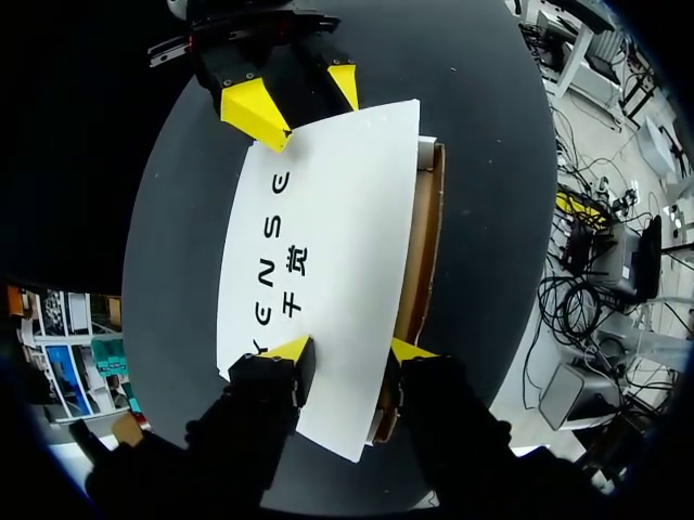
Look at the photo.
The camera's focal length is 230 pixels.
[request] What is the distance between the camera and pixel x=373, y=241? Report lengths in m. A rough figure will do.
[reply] 0.09
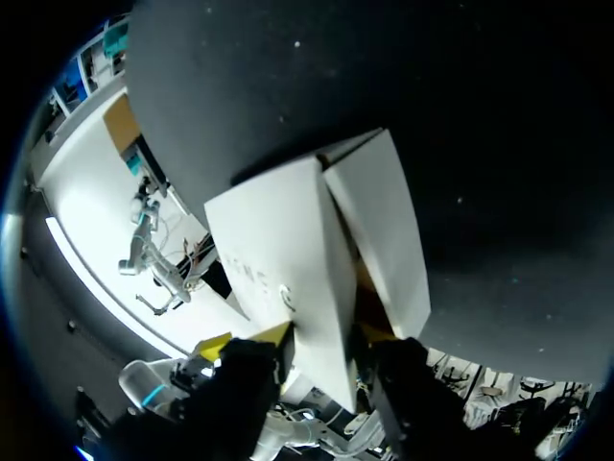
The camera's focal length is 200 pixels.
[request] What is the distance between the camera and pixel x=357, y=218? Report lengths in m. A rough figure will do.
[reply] 0.06
